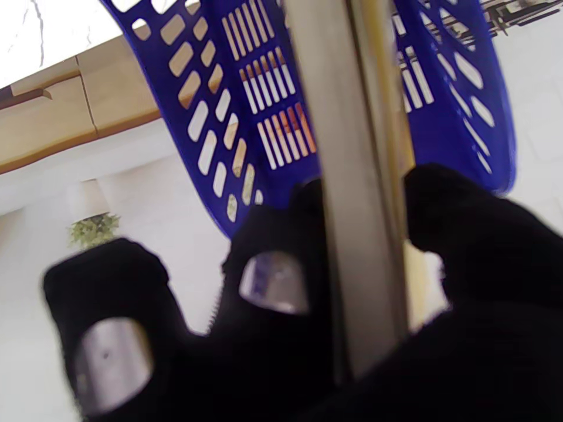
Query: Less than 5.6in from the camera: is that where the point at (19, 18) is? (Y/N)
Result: N
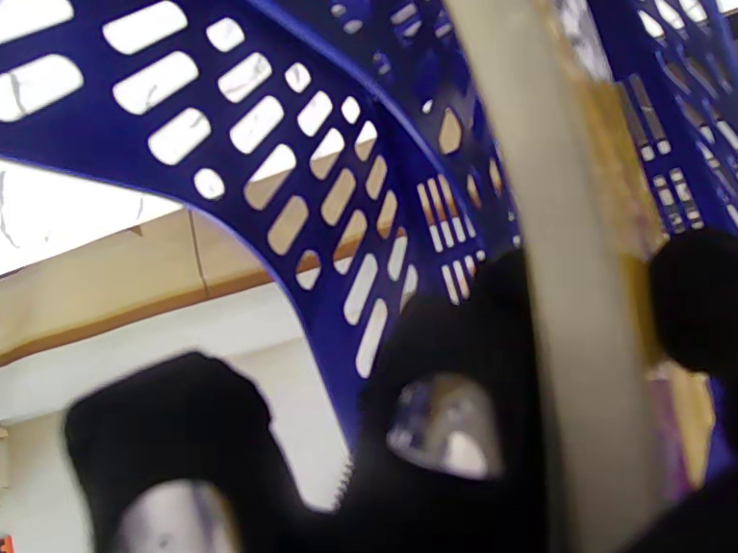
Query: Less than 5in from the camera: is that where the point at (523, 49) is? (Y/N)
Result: Y
